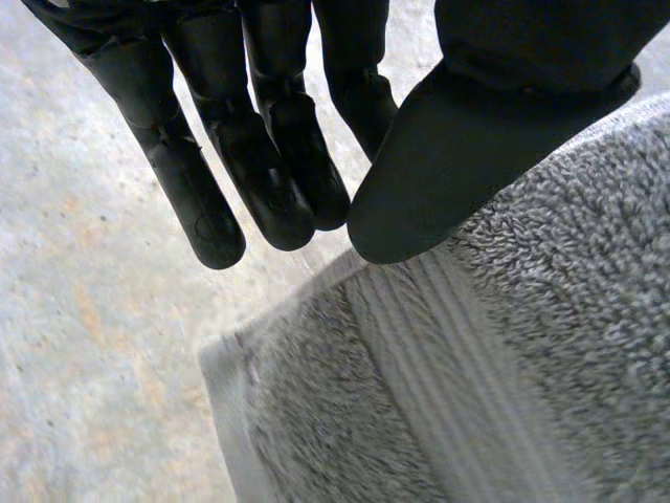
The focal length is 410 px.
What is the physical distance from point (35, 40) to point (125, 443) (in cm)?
71.7

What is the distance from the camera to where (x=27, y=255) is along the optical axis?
646mm

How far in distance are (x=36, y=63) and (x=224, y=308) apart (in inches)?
21.80

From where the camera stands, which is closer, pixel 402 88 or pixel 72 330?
pixel 72 330

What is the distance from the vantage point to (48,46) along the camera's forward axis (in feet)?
2.42

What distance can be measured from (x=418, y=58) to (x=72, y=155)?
75.3 cm

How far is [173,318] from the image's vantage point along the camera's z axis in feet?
2.21

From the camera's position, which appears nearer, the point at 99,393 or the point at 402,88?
the point at 99,393

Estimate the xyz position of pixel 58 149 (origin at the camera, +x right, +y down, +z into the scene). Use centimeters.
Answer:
(-47.8, -18.2, 70.0)

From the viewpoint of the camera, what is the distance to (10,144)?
26.96 inches

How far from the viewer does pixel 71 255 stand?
2.171ft

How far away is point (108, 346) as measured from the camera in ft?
2.10

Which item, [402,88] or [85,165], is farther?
[402,88]

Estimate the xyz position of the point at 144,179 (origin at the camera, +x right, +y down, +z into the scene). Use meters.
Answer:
(-0.339, -0.133, 0.725)

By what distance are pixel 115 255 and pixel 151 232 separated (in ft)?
0.22

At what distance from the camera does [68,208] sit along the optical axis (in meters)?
0.68

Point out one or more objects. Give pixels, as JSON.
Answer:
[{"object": "towel", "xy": [471, 398]}]

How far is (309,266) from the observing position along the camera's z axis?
752 millimetres
